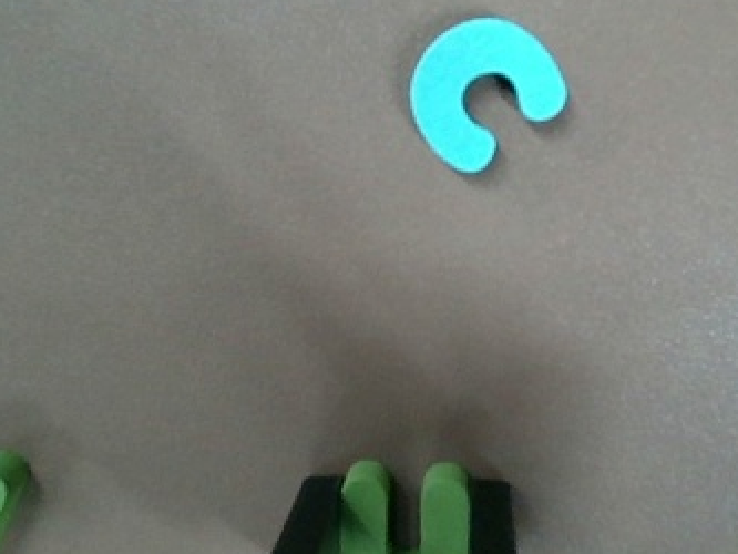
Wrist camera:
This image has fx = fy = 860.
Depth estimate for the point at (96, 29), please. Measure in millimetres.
153
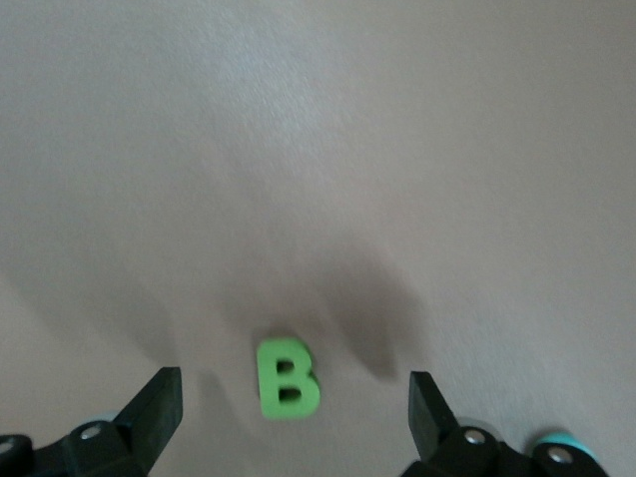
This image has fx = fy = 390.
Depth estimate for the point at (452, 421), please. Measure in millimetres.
114
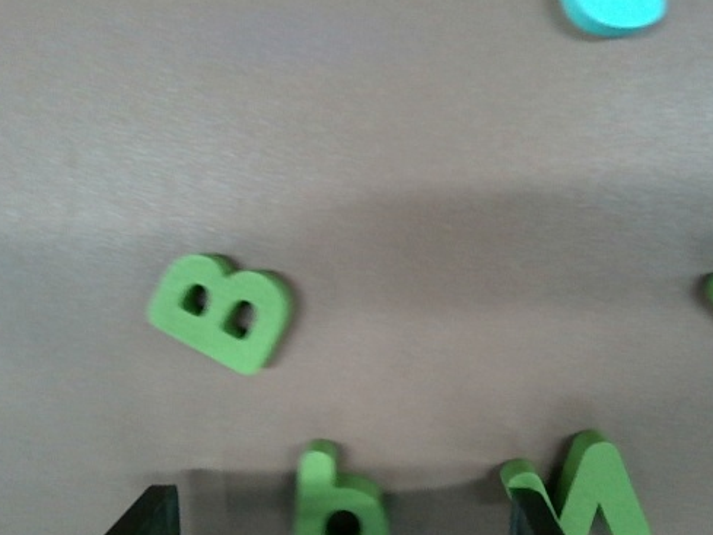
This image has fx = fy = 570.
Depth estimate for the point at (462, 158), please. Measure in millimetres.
140
